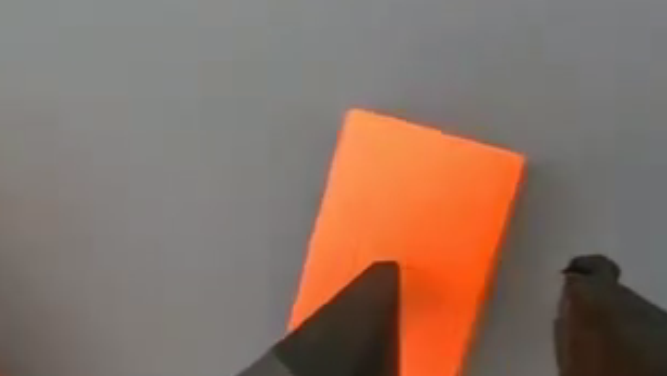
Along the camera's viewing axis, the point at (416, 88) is 130 mm out.
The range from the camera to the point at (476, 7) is 125 mm.
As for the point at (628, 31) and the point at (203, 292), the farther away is the point at (203, 292).
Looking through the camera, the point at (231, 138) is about 143 mm away.
